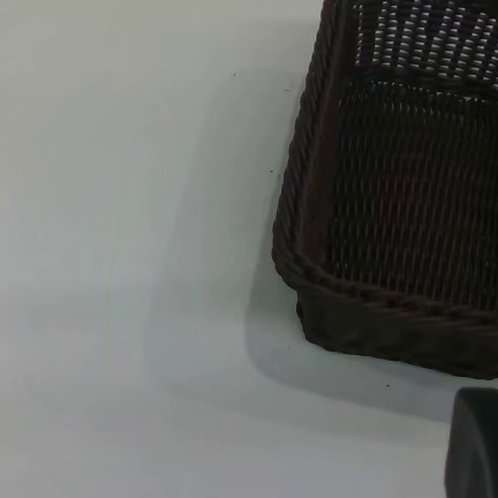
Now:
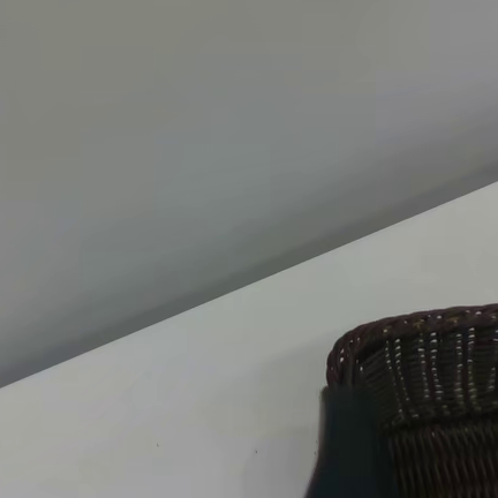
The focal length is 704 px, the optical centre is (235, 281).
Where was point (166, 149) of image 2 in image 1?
out of view
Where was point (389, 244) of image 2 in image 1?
out of view
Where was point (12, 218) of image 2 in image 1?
out of view
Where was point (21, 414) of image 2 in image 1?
out of view
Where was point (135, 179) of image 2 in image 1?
out of view
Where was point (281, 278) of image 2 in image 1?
out of view
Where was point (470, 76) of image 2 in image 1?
out of view
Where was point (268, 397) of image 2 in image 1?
[256, 43]
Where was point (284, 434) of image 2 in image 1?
[260, 71]
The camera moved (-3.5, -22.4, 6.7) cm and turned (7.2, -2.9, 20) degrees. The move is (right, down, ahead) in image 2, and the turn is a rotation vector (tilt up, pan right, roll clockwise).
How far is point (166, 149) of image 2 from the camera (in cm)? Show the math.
Same point in image 1: out of view, so can't triangulate
Depth by eye ≈ 57.9 cm
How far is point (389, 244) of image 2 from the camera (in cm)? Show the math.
Same point in image 1: out of view, so can't triangulate
Depth by eye ≈ 65.4 cm
